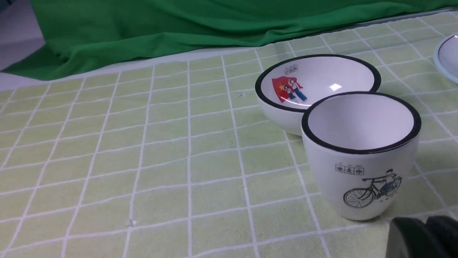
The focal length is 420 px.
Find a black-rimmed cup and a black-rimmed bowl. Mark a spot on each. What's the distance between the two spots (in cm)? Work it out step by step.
Black-rimmed cup: at (361, 156), depth ≈ 24.9 cm
Black-rimmed bowl: at (318, 82), depth ≈ 42.8 cm
Difference across the image ≈ 7.0 cm
Depth difference = 42.8 - 24.9 = 17.9 cm
Straight-line distance = sqrt(difference across the image^2 + depth difference^2) = sqrt(7.0^2 + 17.9^2) = 19.2 cm
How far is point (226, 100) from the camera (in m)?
0.483
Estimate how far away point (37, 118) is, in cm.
50.7
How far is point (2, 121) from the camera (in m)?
0.513
